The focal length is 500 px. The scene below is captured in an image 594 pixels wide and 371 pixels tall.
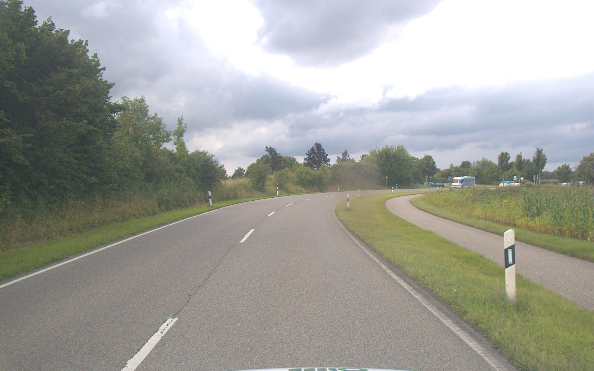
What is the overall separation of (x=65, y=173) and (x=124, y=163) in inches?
211

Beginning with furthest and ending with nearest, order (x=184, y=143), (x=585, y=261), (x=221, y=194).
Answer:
(x=221, y=194)
(x=184, y=143)
(x=585, y=261)

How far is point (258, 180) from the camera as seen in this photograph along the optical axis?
60.2m

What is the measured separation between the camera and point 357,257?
11.3 m

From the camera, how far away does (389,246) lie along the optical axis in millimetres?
12898

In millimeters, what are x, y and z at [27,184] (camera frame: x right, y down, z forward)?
(-10436, 61, 19028)

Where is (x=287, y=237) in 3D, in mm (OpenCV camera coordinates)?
(-432, 1616, 15328)

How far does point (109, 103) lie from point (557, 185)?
21.4 metres

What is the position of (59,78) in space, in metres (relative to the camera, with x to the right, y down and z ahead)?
(-8.66, -3.55, 17.89)

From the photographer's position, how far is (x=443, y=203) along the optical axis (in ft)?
121

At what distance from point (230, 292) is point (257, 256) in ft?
12.8

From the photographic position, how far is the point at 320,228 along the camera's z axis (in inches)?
741

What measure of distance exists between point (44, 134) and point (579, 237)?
1884 cm

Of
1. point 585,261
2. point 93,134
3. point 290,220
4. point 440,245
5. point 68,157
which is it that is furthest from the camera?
point 290,220

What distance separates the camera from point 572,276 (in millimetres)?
10380

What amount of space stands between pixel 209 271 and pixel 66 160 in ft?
35.3

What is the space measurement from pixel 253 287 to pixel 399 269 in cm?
317

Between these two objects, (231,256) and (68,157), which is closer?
(231,256)

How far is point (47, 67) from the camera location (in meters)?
17.4

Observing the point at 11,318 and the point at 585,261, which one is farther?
the point at 585,261

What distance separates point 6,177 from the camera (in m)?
16.9

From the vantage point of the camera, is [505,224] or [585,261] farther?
[505,224]

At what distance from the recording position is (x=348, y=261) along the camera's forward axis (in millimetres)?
10638
